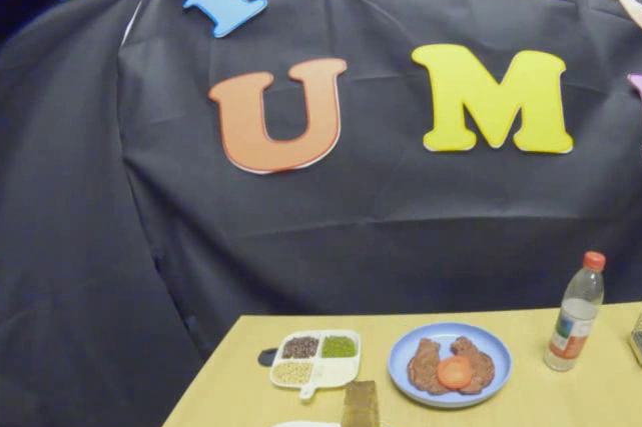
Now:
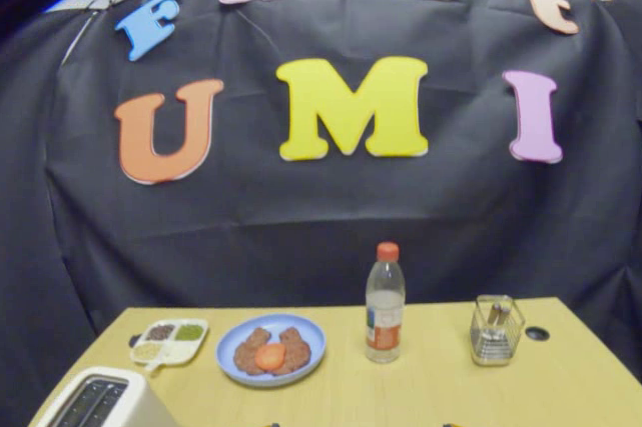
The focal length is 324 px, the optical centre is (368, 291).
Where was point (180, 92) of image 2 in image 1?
[293, 71]
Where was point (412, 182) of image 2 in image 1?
[558, 180]
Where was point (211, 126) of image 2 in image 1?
[339, 110]
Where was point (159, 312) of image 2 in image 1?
[285, 321]
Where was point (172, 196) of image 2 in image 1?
[294, 188]
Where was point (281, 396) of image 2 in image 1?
[476, 416]
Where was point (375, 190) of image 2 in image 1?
[523, 187]
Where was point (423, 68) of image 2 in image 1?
[561, 64]
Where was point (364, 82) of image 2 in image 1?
[507, 73]
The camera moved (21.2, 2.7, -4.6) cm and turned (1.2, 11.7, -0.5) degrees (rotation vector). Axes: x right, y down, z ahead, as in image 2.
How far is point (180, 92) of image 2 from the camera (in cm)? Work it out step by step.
Same point in image 1: (293, 71)
Lens distortion: too large to triangulate
Estimated depth ~ 56.3 cm
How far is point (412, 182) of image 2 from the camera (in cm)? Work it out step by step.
Same point in image 1: (558, 180)
Lens distortion: too large to triangulate
Estimated depth ~ 74.9 cm
